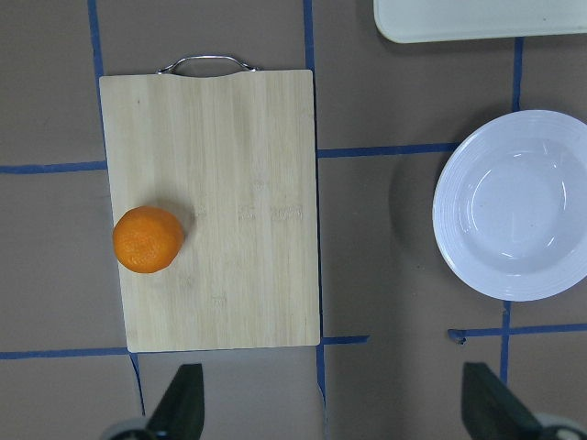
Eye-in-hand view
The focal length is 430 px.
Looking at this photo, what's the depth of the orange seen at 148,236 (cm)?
44.1 centimetres
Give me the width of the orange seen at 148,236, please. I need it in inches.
2.8 inches
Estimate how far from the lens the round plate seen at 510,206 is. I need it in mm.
519 millimetres
